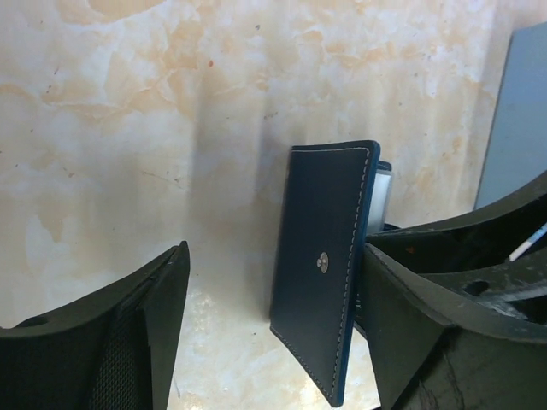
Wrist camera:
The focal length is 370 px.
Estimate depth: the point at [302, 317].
Estimated at 17.1 cm.
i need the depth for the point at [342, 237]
Around 14.3 cm.
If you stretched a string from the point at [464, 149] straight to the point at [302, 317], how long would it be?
My estimate is 21.7 cm.
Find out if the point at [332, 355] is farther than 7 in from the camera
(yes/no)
no
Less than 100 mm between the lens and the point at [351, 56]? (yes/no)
no
